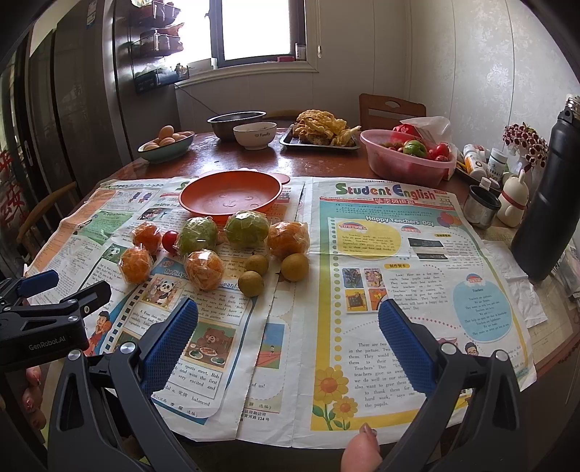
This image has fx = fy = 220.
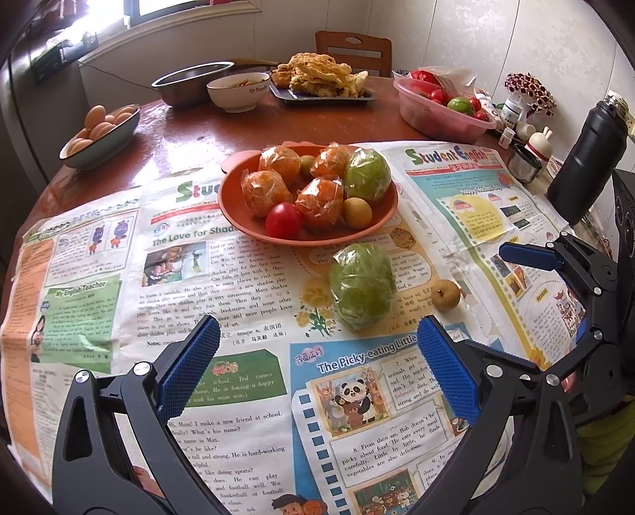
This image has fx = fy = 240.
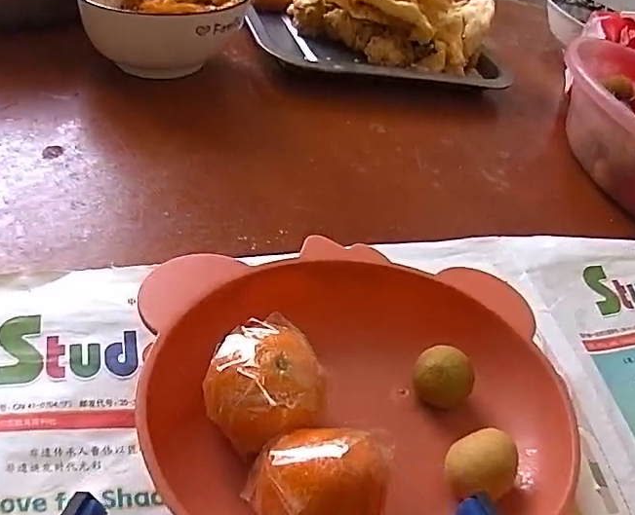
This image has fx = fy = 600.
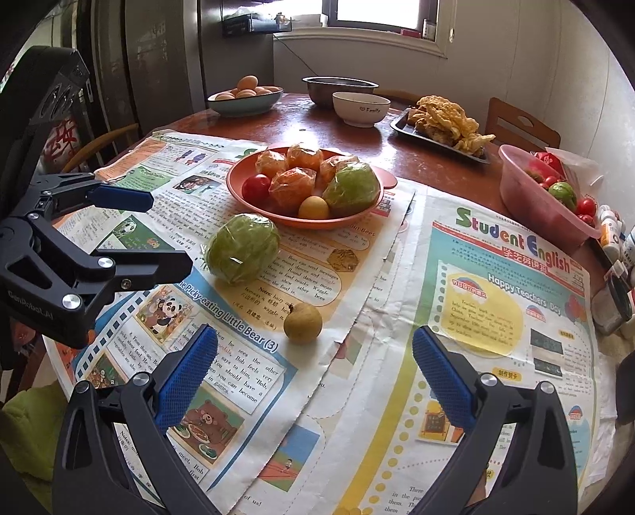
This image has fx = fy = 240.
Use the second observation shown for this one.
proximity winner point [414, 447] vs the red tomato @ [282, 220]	point [414, 447]
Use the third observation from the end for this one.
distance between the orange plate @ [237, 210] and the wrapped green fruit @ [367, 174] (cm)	11.2
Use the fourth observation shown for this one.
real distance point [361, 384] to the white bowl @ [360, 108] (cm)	42.2
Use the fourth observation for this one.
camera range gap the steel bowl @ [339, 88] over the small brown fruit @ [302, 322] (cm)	29.8
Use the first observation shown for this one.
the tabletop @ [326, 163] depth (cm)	45.5
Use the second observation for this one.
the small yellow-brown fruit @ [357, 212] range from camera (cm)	19.3
